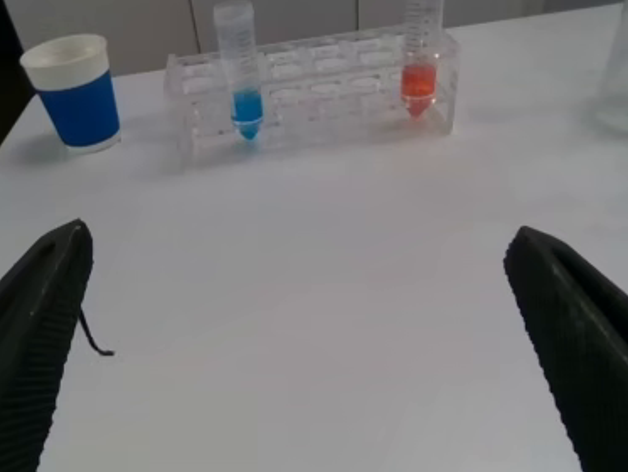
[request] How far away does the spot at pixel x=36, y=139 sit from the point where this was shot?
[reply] 540 mm
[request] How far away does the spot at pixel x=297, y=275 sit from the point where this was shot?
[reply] 358 mm
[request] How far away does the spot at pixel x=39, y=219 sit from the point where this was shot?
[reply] 426 mm
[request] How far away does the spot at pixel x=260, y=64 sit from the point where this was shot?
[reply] 484 mm
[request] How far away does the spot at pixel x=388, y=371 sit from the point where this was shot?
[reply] 297 mm
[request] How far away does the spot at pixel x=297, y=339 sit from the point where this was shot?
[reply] 317 mm
